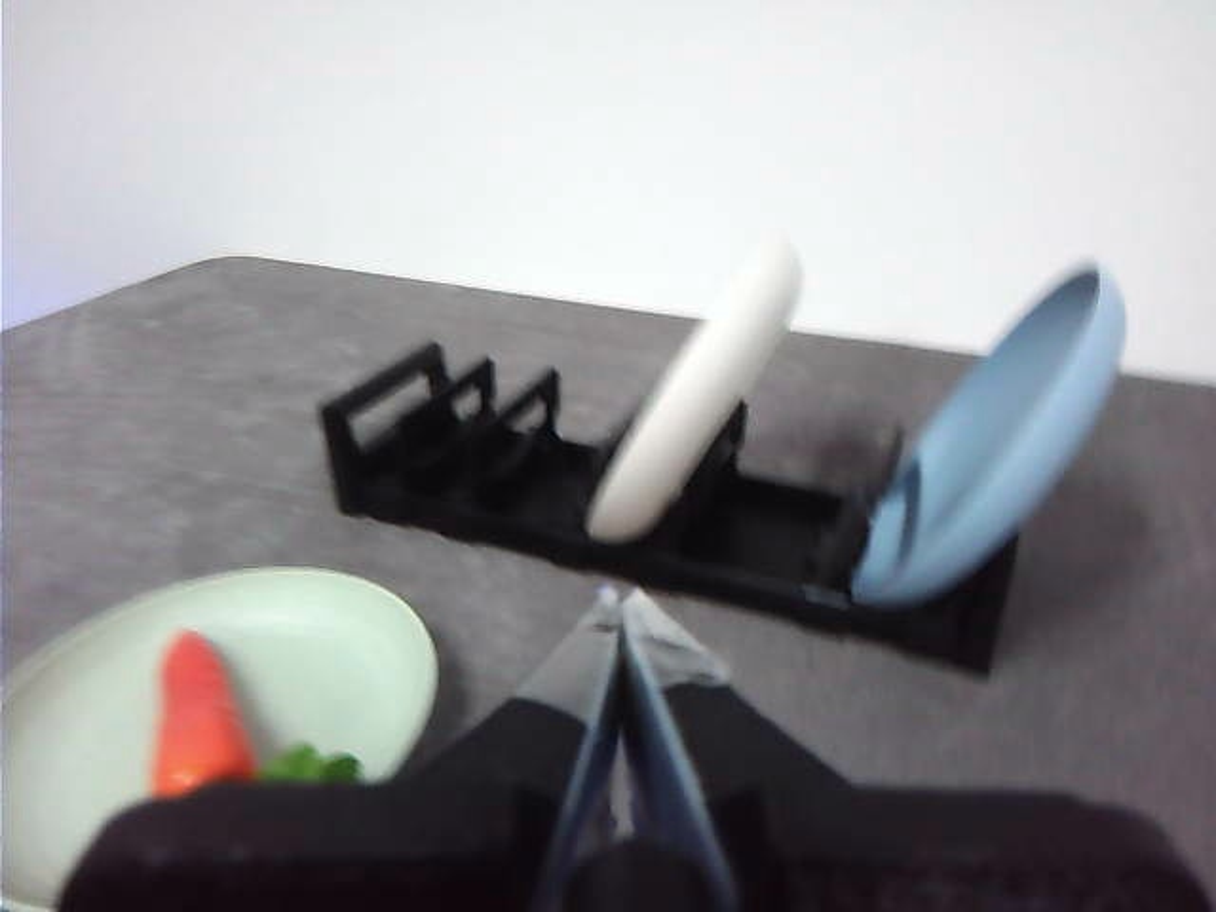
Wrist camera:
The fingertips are 22.1cm off the table.
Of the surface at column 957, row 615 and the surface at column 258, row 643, the surface at column 957, row 615 is higher.
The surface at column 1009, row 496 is 12.4cm above the table.
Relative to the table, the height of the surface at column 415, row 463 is 2.5cm.
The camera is 31.1cm above the table.
